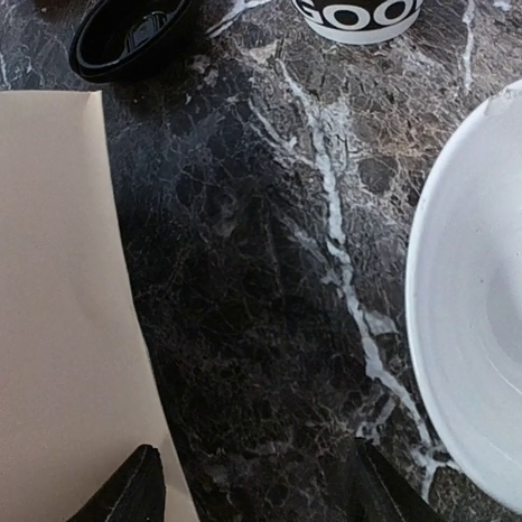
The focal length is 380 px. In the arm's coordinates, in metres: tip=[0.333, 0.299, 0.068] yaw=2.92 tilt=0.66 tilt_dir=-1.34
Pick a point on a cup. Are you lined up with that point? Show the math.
Cup: at (357, 21)
Going straight down, the gripper lands at: (300, 417)
Error right in the image: about 0.036 m
Error up in the image: about 0.159 m
Image right, in the arm's axes = (cos(yaw), sin(yaw)) = (cos(2.92), sin(2.92)) = (-0.976, 0.220)
Image up, in the arm's axes = (-sin(yaw), cos(yaw)) = (-0.220, -0.976)
Move = error right * image right + error up * image up = 0.036 * (-0.976, 0.220) + 0.159 * (-0.220, -0.976) = (-0.070, -0.147) m
New position = tip + move = (0.333, 0.299) + (-0.070, -0.147) = (0.263, 0.152) m
Length of the move = sqrt((-0.070)^2 + (-0.147)^2) = 0.163 m
Lined up (within 0.02 m)? 0.163 >= 0.02, so no
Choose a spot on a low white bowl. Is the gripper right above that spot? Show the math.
Low white bowl: at (514, 263)
Going straight down, the gripper lands at: (300, 417)
Error right in the image: about 0.083 m
Error up in the image: about 0.056 m
Image right, in the arm's axes = (cos(yaw), sin(yaw)) = (cos(2.92), sin(2.92)) = (-0.976, 0.220)
Image up, in the arm's axes = (-sin(yaw), cos(yaw)) = (-0.220, -0.976)
Move = error right * image right + error up * image up = 0.083 * (-0.976, 0.220) + 0.056 * (-0.220, -0.976) = (-0.093, -0.036) m
New position = tip + move = (0.333, 0.299) + (-0.093, -0.036) = (0.240, 0.263) m
Length of the move = sqrt((-0.093)^2 + (-0.036)^2) = 0.100 m
Lined up (within 0.02 m)? 0.100 >= 0.02, so no
